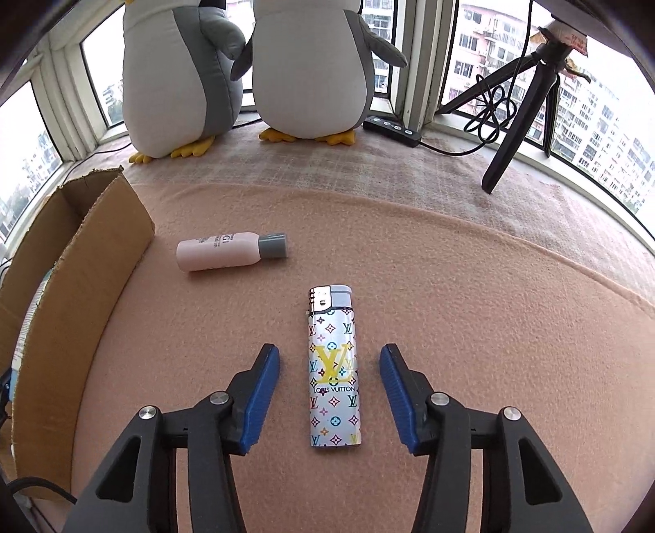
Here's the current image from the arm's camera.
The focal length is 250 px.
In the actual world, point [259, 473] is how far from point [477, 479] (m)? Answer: 0.112 meters
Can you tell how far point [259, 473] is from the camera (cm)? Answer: 9.4 centimeters
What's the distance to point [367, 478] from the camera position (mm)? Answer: 93 millimeters
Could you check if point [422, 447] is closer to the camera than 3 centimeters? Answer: nope
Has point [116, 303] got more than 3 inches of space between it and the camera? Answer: yep
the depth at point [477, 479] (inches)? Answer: 3.4 inches
